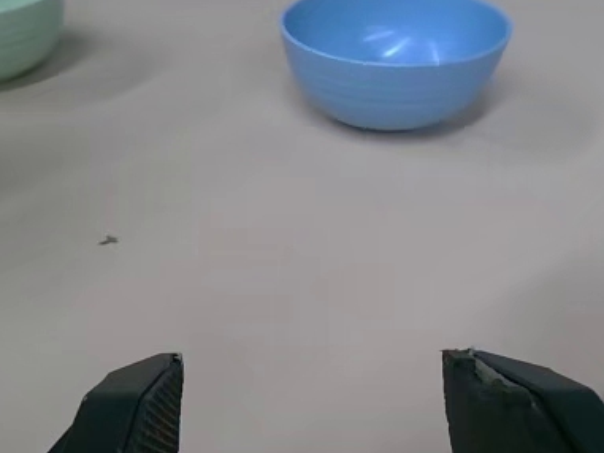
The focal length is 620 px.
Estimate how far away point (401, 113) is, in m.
0.34
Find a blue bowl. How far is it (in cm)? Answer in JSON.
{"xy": [344, 41], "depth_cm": 39.6}
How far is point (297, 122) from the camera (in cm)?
37.9
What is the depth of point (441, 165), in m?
0.34
